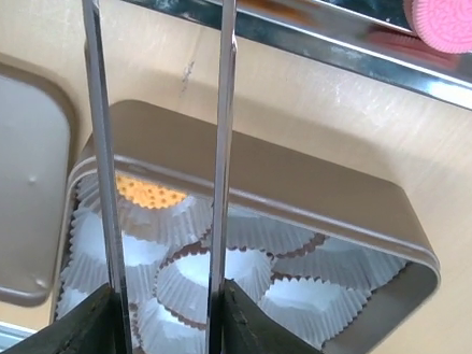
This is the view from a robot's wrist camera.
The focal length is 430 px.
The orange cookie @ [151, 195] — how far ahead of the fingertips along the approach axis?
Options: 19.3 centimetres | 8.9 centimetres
8.9 centimetres
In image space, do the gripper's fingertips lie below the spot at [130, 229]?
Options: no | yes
yes
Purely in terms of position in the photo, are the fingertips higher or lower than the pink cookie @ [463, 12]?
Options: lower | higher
lower
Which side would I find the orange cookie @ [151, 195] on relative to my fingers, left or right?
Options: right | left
left
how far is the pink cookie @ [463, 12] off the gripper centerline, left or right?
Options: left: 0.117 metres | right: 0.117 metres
right: 0.117 metres
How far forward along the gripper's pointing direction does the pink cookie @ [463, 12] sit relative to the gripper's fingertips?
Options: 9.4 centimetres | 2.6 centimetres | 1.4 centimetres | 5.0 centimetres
9.4 centimetres
